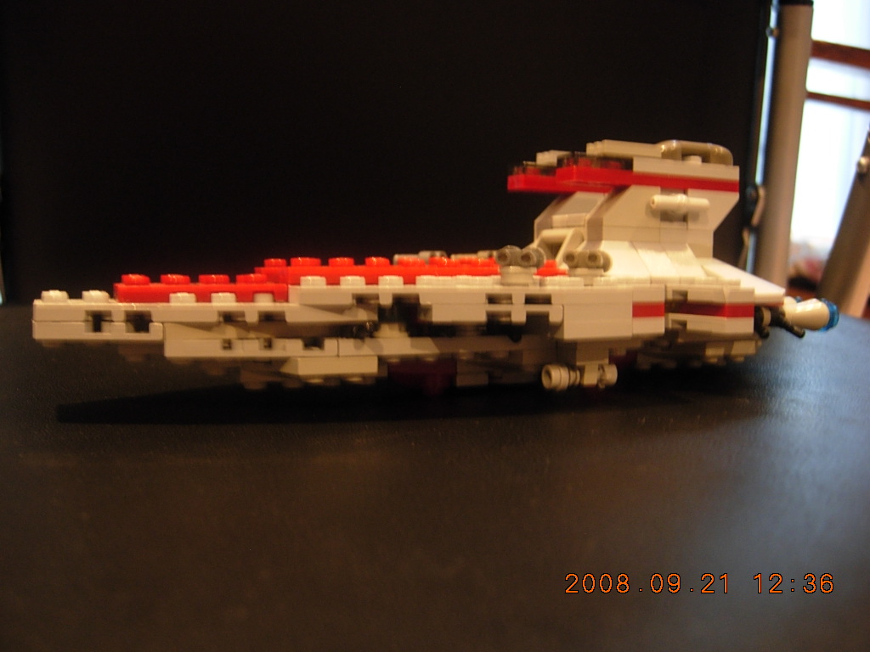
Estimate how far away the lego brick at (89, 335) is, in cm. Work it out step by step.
Edge pixels: (33, 331), (162, 331)
True size ≈ 2.5 cm
Size in pixels = 162 - 33 = 129 px
Focal length ≈ 900 px
Distance from the camera = focal length · true size / size in pixels = 900 · 2.5 / 129 = 17.4 cm
